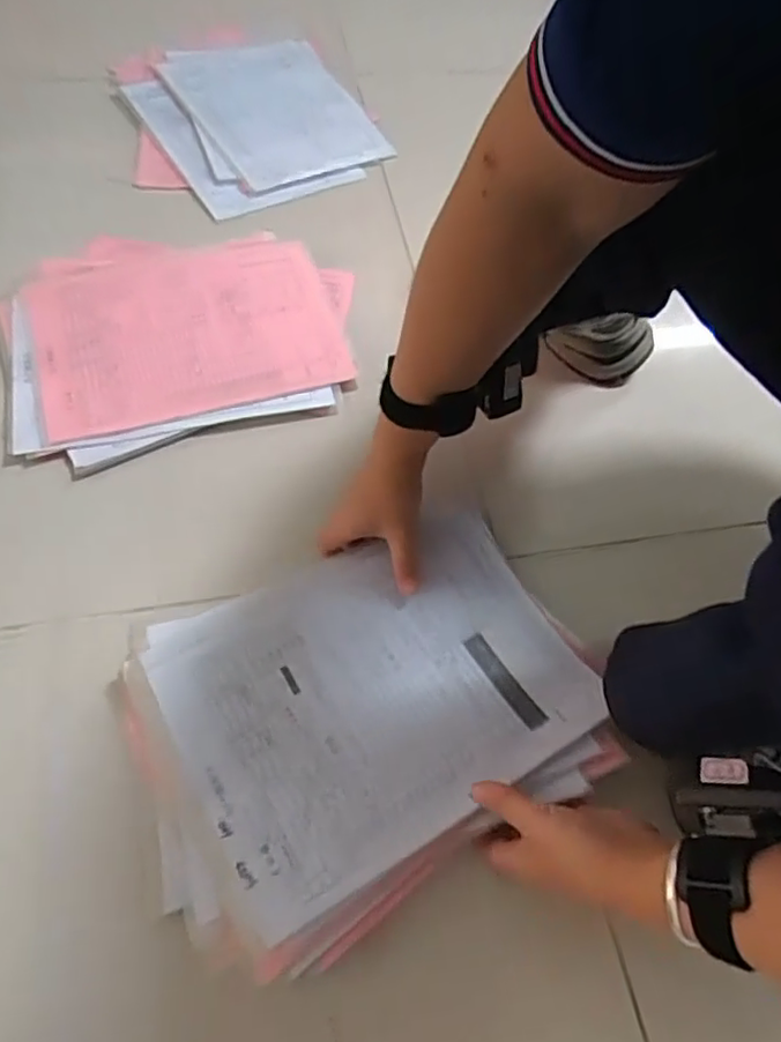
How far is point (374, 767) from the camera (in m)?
0.507
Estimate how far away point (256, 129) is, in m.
0.933
